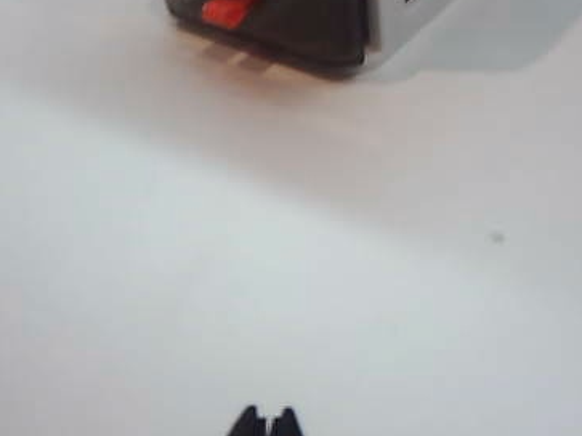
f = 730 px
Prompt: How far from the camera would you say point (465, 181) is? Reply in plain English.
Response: That's 0.280 meters.

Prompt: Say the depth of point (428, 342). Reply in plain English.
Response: The depth is 0.233 meters.

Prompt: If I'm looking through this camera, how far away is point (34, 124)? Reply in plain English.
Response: It's about 0.348 meters away.

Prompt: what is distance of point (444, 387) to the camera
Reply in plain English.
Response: Depth: 0.221 meters.

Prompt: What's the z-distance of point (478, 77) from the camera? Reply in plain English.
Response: Close to 0.327 meters.

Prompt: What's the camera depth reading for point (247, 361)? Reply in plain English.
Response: 0.238 meters from the camera.

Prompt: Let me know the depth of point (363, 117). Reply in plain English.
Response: It's about 0.317 meters away.

